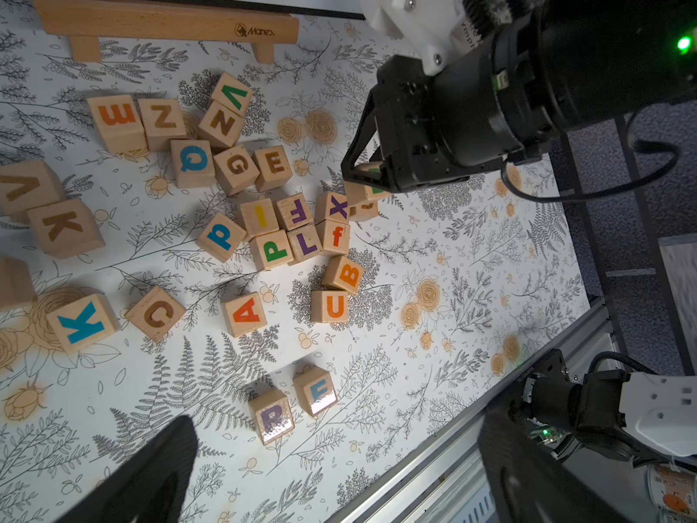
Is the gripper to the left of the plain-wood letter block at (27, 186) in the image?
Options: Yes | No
No
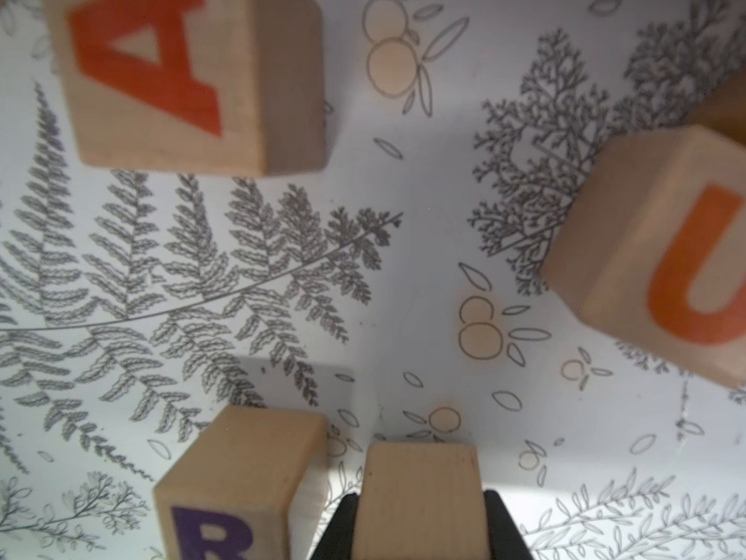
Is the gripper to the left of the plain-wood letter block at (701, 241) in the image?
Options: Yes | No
Yes
